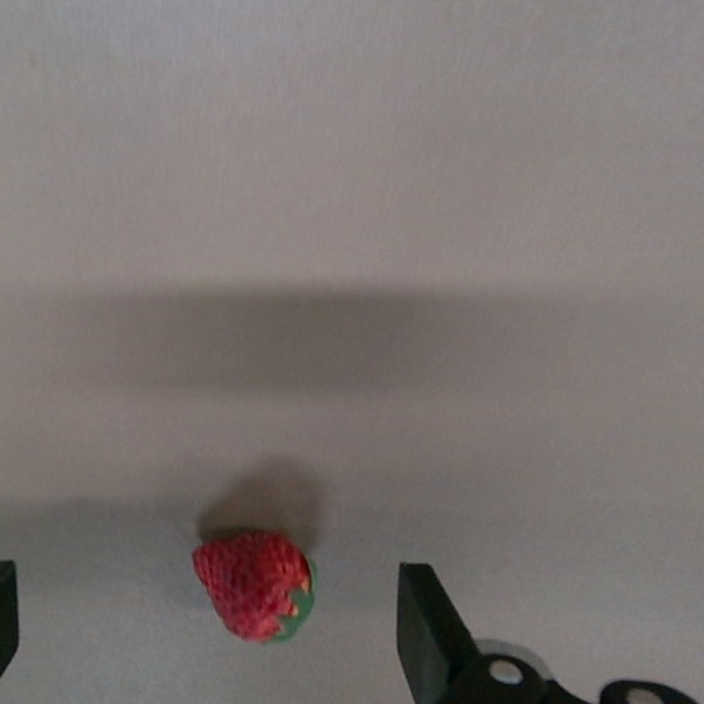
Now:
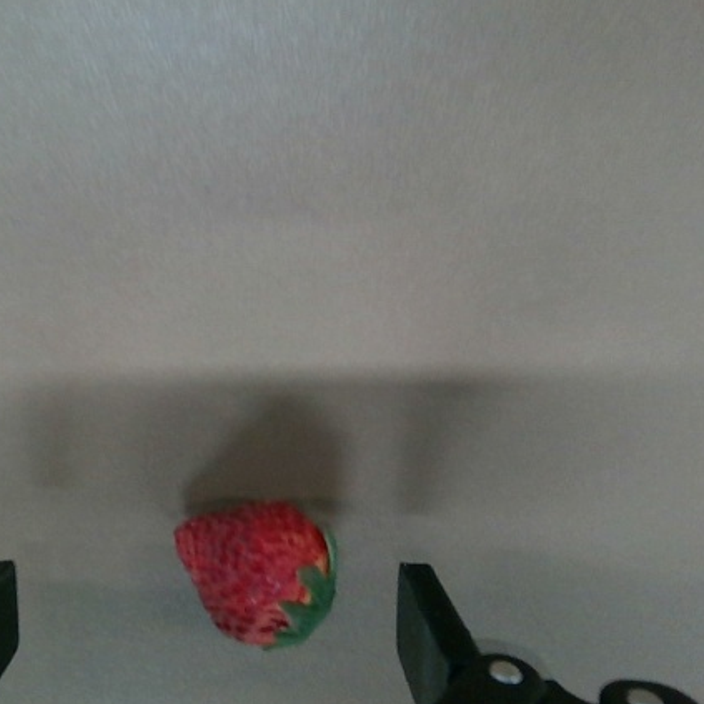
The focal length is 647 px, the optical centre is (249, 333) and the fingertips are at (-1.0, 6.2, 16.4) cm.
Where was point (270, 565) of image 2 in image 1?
[268, 589]
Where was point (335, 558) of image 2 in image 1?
[314, 576]
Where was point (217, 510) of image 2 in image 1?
[225, 538]
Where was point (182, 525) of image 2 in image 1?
[198, 549]
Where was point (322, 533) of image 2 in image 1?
[306, 561]
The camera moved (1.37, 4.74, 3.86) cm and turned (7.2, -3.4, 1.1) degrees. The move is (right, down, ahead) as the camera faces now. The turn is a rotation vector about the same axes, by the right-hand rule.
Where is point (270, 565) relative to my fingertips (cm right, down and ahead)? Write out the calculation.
In image 1: (268, 589)
Lens distortion: small
Without the rotation = (268, 589) rotated by (-7.2, 3.4, -1.1) degrees = (315, 689)
Parallax in y = 689 - 565 = 124 px
Pixels from centre = 689 - 333 = 356 px
Depth = (focal length * move down - pixels from centre * move ahead) / parallax = (647 * 4.74 - 356 * 3.86) / 124 = (3066.78 - 1374.16) / 124 = 1692.62 / 124 = 13.7 cm
Right of the camera = (x - centre x) * depth / focal length = (270 - 249) * 13.7 / 647 = 0.4 cm
Down from the camera = (y - centre y) * depth / focal length = (565 - 333) * 13.7 / 647 = 4.9 cm
Offset = (right, down, depth) - fingertips = (0.4, 4.9, 13.7) - (-1.0, 6.2, 16.4) = (1.4, -1.3, -2.7) cm
Between the fingers? maybe
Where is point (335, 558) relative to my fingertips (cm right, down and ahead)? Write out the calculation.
In image 1: (314, 576)
Lens distortion: small
Without the rotation = (314, 576) rotated by (-7.2, 3.4, -1.1) degrees = (364, 675)
Parallax in y = 675 - 558 = 117 px
Pixels from centre = 675 - 333 = 342 px
Depth = (focal length * move down - pixels from centre * move ahead) / parallax = (647 * 4.74 - 342 * 3.86) / 117 = (3066.78 - 1320.12) / 117 = 1746.66 / 117 = 14.9 cm
Right of the camera = (x - centre x) * depth / focal length = (335 - 249) * 14.9 / 647 = 2.0 cm
Down from the camera = (y - centre y) * depth / focal length = (558 - 333) * 14.9 / 647 = 5.2 cm
Offset = (right, down, depth) - fingertips = (2.0, 5.2, 14.9) - (-1.0, 6.2, 16.4) = (3.0, -1.0, -1.5) cm
Between the fingers? maybe
